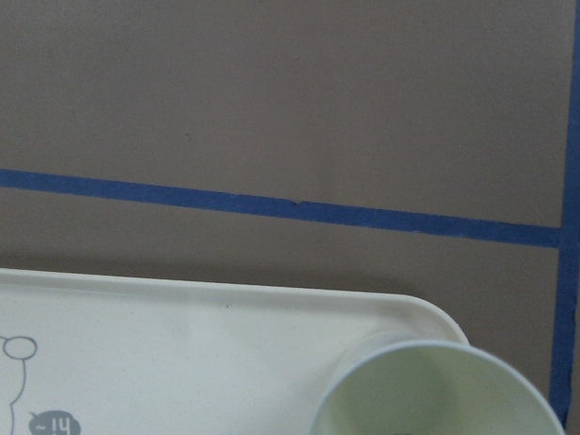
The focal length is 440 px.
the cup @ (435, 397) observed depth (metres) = 0.199
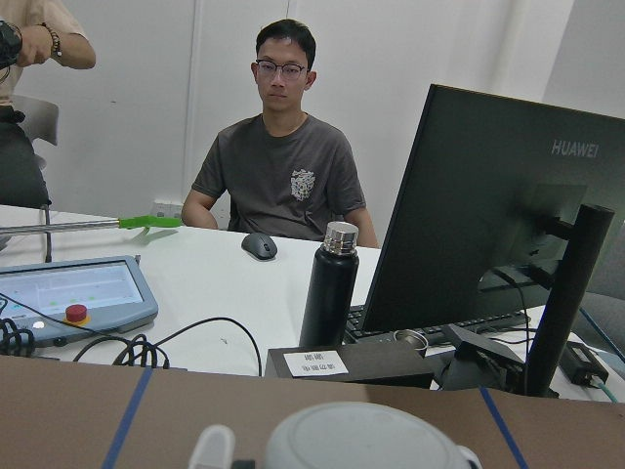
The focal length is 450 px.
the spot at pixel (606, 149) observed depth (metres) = 0.639
